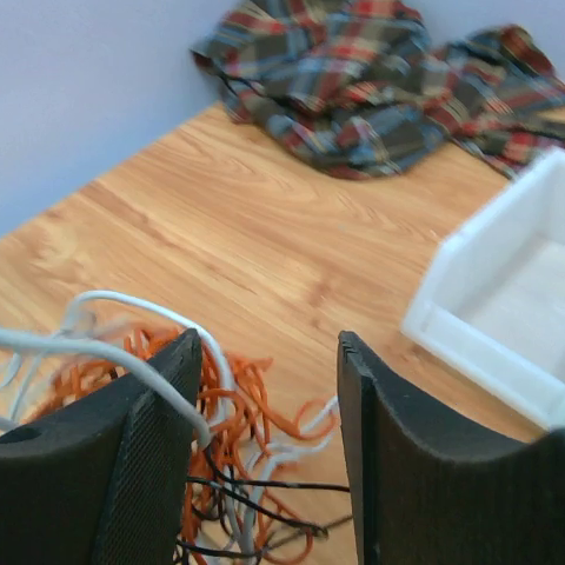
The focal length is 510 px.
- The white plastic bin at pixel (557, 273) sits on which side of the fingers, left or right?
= right
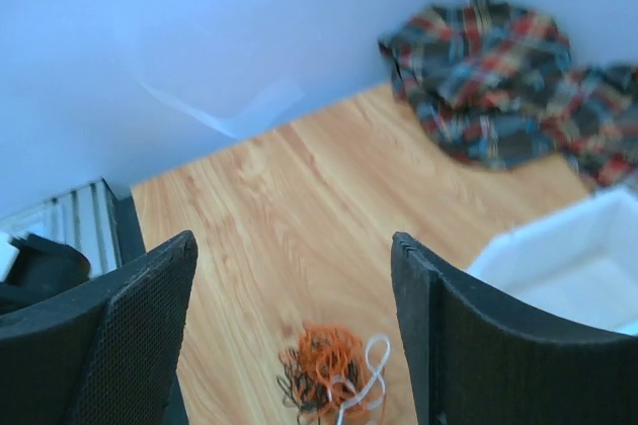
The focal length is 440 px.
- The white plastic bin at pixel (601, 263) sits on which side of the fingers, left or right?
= right
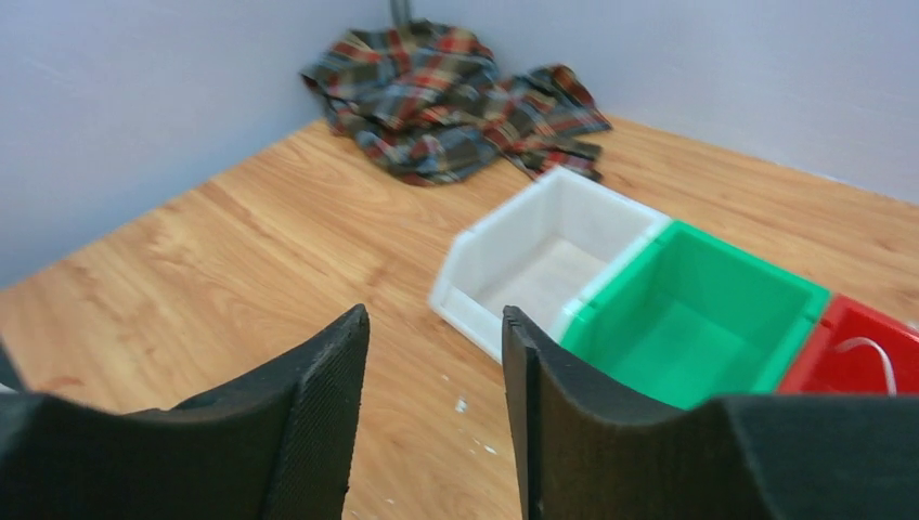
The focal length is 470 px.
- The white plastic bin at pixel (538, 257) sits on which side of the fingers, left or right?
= right
